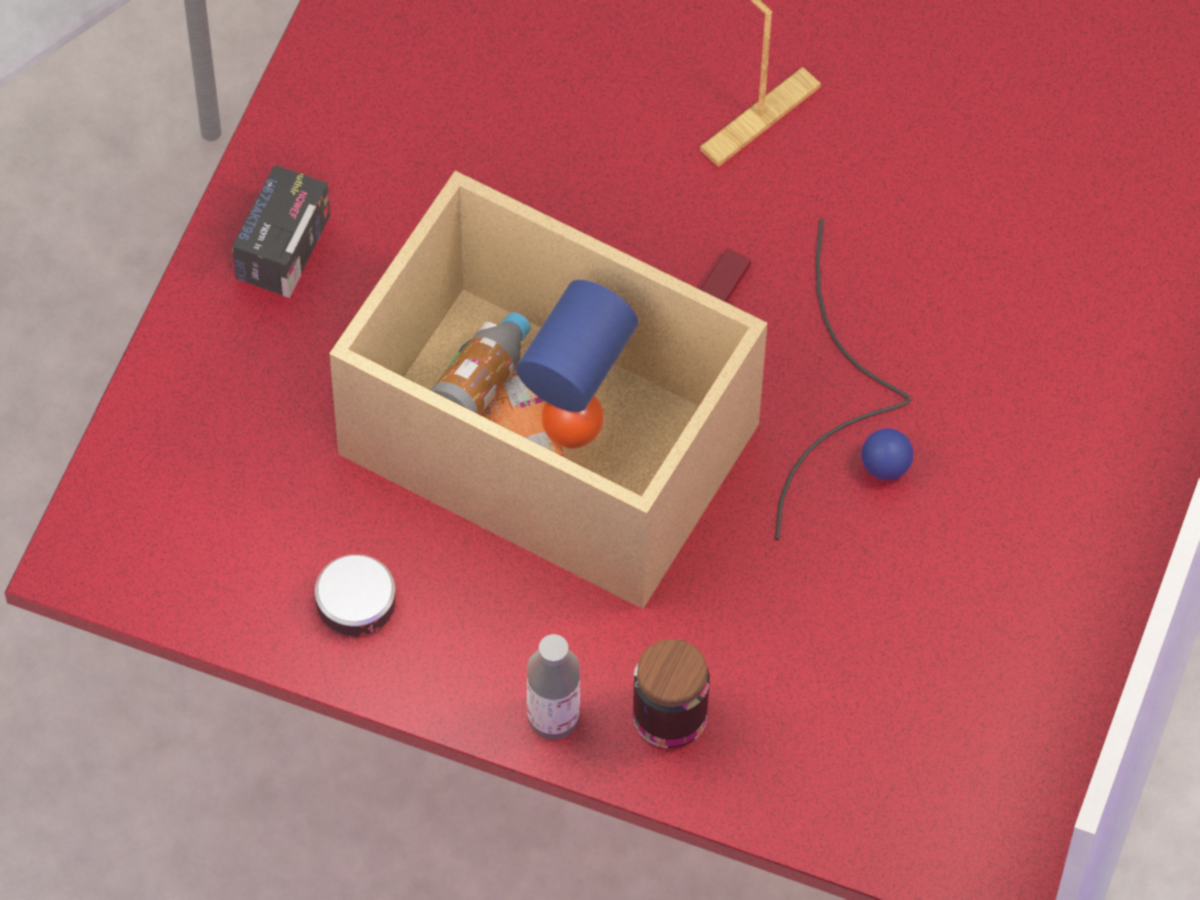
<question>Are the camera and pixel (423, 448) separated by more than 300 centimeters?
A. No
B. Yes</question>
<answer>B</answer>
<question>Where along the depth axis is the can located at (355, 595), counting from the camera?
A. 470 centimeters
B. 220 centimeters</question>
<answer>A</answer>
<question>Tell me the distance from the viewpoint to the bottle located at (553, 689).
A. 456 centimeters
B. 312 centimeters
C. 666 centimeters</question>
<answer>A</answer>
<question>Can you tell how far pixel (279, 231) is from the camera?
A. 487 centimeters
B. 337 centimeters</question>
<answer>A</answer>
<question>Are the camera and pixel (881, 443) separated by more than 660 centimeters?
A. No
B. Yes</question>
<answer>A</answer>
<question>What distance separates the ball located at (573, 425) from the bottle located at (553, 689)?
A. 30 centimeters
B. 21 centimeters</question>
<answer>A</answer>
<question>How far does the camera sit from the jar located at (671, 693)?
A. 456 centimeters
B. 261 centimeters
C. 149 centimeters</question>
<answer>A</answer>
